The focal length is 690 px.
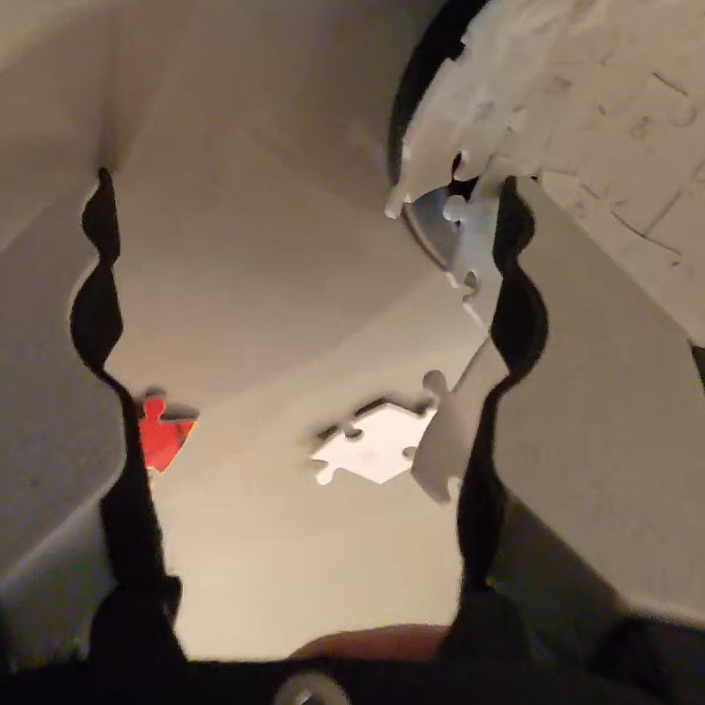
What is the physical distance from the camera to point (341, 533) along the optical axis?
0.234m

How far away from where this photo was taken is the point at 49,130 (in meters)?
0.136

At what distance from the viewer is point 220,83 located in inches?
5.35

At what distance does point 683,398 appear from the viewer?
3.40 inches

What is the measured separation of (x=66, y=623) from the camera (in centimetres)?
7.2

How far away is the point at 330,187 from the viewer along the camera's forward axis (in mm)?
156

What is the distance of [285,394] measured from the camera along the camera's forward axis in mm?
193
